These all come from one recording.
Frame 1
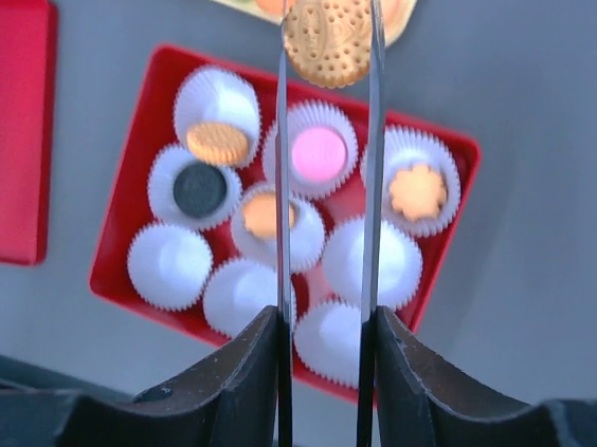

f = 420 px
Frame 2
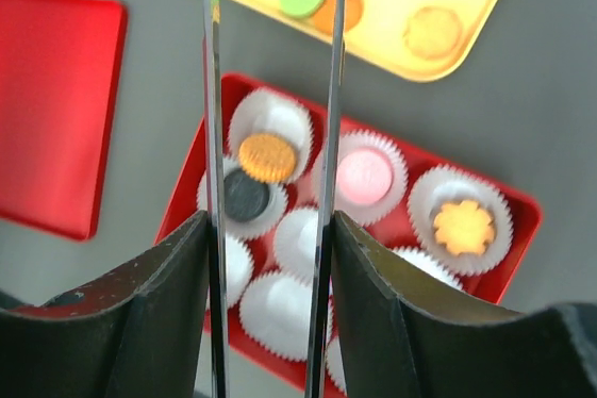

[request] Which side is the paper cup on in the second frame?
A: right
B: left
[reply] A
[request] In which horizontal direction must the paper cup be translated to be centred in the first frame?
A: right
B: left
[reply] A
